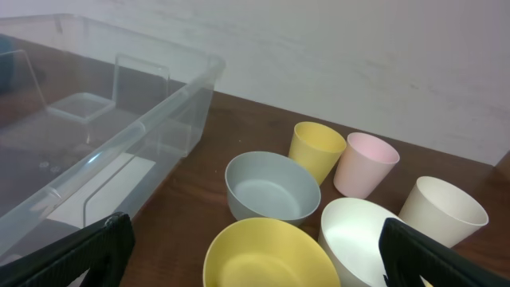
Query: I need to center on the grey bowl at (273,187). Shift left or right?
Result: right
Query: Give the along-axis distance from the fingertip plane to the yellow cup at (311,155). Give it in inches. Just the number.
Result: 9.2
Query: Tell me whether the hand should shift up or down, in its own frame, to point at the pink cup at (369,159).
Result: down
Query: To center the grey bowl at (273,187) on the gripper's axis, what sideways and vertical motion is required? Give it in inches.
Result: 1.1 to the right, 5.6 down
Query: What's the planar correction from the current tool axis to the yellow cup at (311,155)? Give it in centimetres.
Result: 7.6 to the right, 8.7 down
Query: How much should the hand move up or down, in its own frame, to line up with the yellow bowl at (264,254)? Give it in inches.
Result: 5.9 down
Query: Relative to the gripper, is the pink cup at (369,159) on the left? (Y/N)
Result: N
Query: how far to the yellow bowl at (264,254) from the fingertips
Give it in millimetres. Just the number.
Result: 196
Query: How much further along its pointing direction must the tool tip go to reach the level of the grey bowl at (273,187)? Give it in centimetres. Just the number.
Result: 23.9
